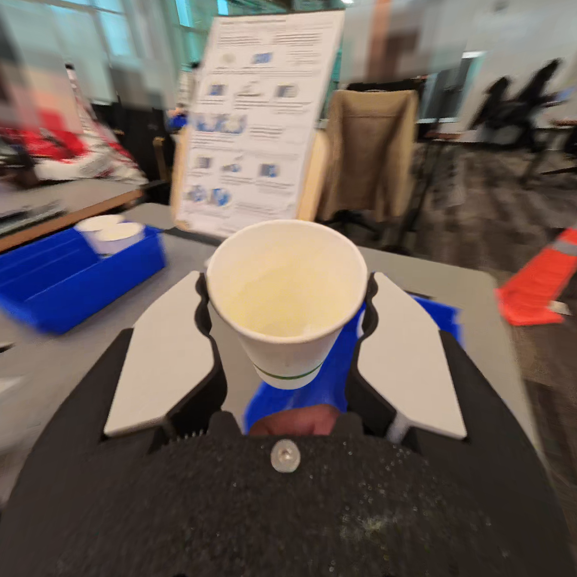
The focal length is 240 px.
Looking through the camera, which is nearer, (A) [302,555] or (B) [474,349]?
(A) [302,555]

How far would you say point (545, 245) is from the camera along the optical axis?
2.090 m

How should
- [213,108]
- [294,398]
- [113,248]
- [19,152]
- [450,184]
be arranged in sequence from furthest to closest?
1. [450,184]
2. [19,152]
3. [113,248]
4. [213,108]
5. [294,398]

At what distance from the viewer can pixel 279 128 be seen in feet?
1.528

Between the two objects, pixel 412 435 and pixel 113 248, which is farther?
pixel 113 248

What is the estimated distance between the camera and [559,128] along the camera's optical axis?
3.015m

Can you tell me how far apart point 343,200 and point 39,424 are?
1861 millimetres

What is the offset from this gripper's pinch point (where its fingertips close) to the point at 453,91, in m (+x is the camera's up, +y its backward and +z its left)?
(1.081, -1.194, -0.910)

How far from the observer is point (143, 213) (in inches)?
36.23

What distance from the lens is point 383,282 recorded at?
11.2 cm

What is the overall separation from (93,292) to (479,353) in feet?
2.473

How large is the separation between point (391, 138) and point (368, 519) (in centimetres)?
184.1

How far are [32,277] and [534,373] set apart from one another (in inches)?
77.01

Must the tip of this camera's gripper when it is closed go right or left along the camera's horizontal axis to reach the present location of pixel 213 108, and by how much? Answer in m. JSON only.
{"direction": "left", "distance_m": 0.158}

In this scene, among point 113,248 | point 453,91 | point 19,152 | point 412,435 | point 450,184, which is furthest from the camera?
point 450,184

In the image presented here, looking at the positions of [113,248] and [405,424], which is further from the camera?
[113,248]

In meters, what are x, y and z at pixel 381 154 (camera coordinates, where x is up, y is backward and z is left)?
(0.856, -1.544, -0.592)

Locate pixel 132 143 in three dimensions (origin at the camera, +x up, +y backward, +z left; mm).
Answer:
(876, -1462, 941)

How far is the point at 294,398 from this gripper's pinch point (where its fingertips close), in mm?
293

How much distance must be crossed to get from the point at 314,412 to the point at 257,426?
30 mm

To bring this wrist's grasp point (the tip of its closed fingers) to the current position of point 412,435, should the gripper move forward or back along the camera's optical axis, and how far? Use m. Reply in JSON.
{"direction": "back", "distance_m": 0.085}

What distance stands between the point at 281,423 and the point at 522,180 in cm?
468.1

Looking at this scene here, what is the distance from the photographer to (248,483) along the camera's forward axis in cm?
4.5

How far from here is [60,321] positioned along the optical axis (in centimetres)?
46.0

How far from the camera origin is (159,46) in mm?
4799

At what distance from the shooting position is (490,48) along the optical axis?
4325 mm

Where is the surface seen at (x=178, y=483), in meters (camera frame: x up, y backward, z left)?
(-0.036, -0.045, 0.021)
